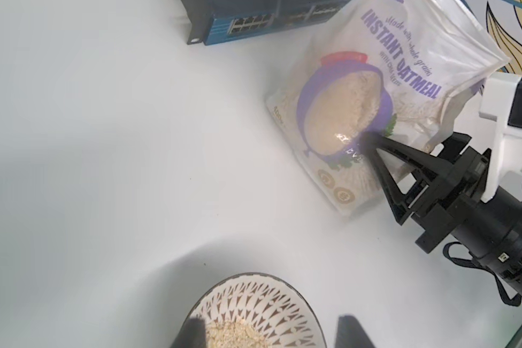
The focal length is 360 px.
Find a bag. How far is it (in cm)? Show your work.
Location: (389, 71)
Opposite edges: (318, 36), (445, 137)
Size in the image = √((445 - 318)² + (137 - 36)²) = 162 px
True size ≈ 14.4 cm
Distance from the camera = focal length · true size / size in the image = 360 · 14.4 / 162 = 32.0 cm
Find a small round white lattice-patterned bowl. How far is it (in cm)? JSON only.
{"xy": [257, 299], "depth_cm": 28.4}
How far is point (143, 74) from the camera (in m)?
0.378
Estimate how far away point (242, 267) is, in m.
0.328
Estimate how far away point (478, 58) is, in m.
0.271
